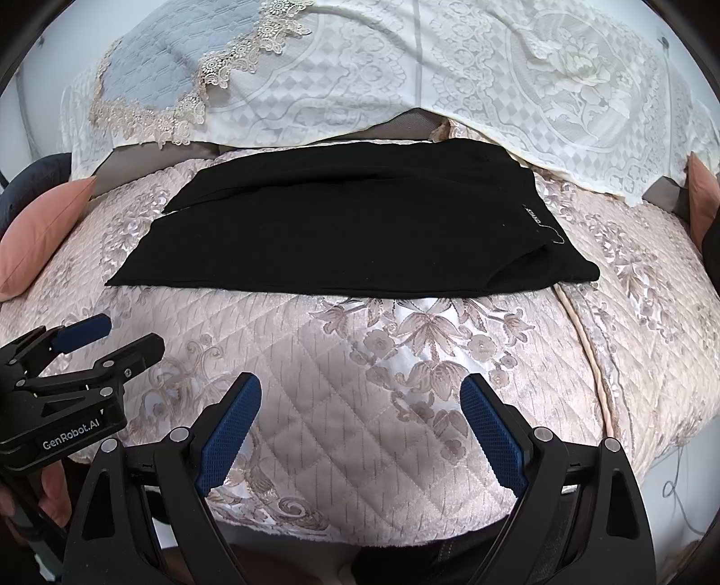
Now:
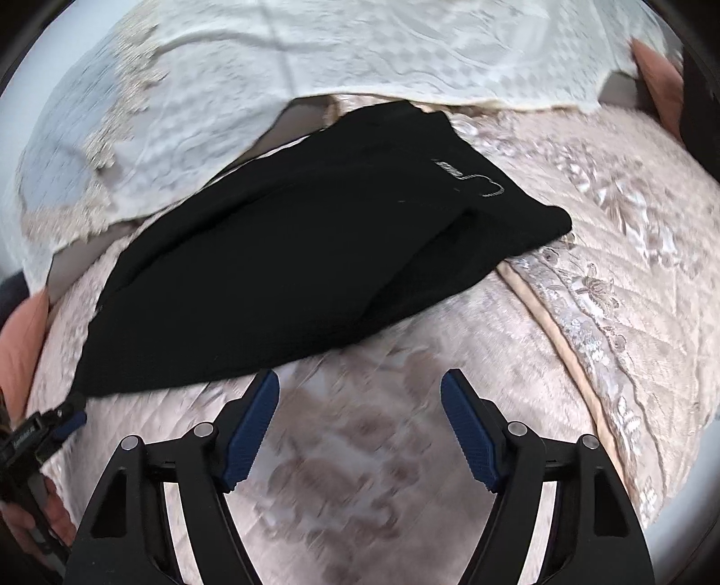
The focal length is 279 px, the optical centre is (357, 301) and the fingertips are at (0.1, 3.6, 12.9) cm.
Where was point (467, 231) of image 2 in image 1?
[539, 259]
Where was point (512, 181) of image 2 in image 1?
[568, 238]
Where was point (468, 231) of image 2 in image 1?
[540, 259]
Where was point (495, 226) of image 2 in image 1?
[558, 261]
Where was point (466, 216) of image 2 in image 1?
[541, 250]
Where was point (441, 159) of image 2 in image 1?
[528, 206]
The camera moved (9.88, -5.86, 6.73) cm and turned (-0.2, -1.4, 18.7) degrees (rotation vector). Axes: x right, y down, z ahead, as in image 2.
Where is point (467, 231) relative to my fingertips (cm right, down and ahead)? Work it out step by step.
In image 1: (539, 259)
Lens distortion: too large to triangulate
Estimated depth ≈ 15.8 cm
Right of the camera ≈ 6.7 cm
Down from the camera ≈ -4.3 cm
Offset = (right, down, depth) - fingertips = (6.7, -4.3, 15.8) - (0.1, 3.6, 12.9) = (6.6, -7.9, 2.9) cm
If I closed now, would that point be between the fingertips? no
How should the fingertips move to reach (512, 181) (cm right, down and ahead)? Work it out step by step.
In image 1: (568, 238)
Lens distortion: too large to triangulate
Estimated depth ≈ 18.4 cm
Right of the camera ≈ 12.4 cm
Down from the camera ≈ -9.7 cm
Offset = (right, down, depth) - fingertips = (12.4, -9.7, 18.4) - (0.1, 3.6, 12.9) = (12.3, -13.3, 5.5) cm
If I closed now, would that point be between the fingertips? no
